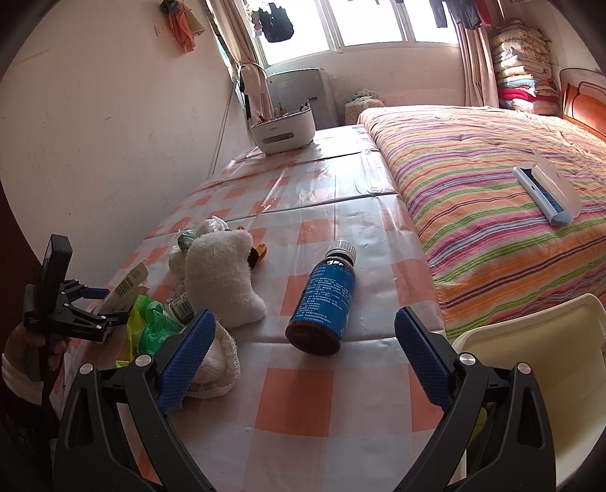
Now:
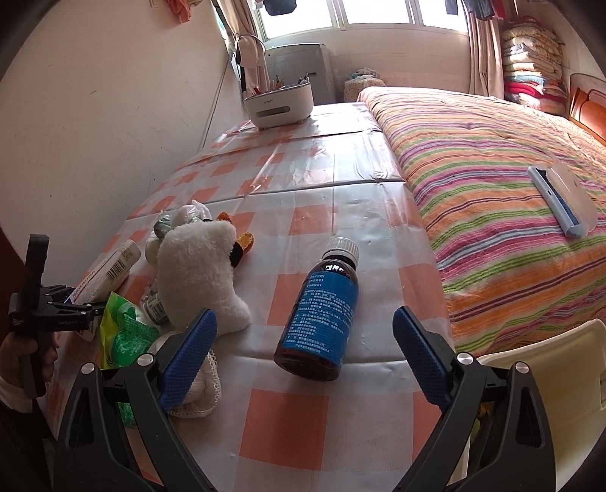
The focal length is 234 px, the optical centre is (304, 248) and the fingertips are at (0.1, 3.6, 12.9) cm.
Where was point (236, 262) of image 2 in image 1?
[253, 265]
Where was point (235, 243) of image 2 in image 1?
[252, 248]
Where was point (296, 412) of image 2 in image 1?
[306, 385]
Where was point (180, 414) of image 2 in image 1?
[201, 394]
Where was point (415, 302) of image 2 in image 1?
[407, 290]
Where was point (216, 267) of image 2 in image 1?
[237, 266]
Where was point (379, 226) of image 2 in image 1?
[375, 232]
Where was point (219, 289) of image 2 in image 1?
[239, 284]
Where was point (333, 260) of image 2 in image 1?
[334, 257]
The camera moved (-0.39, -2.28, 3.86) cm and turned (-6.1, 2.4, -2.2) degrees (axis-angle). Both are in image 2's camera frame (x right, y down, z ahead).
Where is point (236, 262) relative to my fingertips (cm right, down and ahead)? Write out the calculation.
Match in image 1: (253, 265)
Lens distortion: small
Corrected for the turn = (253, 265) rotated by (6.1, -2.4, 2.2) degrees = (243, 238)
Shift in y = 238 - 262 = -24 px
Pixels from centre = 238 - 248 = -10 px
Depth = (focal length × move down - pixels from centre × move ahead) / shift = (234 × (-2.28) - (-10) × 3.86) / (-24) = (-533.52 - (-38.6)) / (-24) = -494.92 / (-24) = 20.6 cm
Right of the camera = (x - centre x) × depth / focal length = (236 - 304) × 20.6 / 234 = -6.0 cm
Down from the camera = (y - centre y) × depth / focal length = (262 - 248) × 20.6 / 234 = 1.2 cm
From the fingertips = (right, down, depth) - fingertips = (-6.0, 1.2, 20.6) - (0.1, 3.6, 12.9) = (-6.1, -2.4, 7.7) cm
Would closing now pinch that exact spot? no
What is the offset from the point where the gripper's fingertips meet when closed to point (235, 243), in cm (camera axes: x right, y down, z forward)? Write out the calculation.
Match in image 1: (252, 248)
Lens distortion: small
Corrected for the turn = (252, 248) rotated by (6.1, -2.4, 2.2) degrees = (242, 221)
Shift in y = 221 - 243 = -22 px
Pixels from centre = 221 - 248 = -27 px
Depth = (focal length × move down - pixels from centre × move ahead) / shift = (234 × (-2.28) - (-27) × 3.86) / (-22) = (-533.52 - (-104.22)) / (-22) = -429.3 / (-22) = 19.5 cm
Right of the camera ≈ -5.9 cm
Down from the camera ≈ -0.5 cm
From the fingertips = (right, down, depth) - fingertips = (-5.9, -0.5, 19.5) - (0.1, 3.6, 12.9) = (-6.0, -4.1, 6.6) cm
Would closing now pinch that exact spot? no
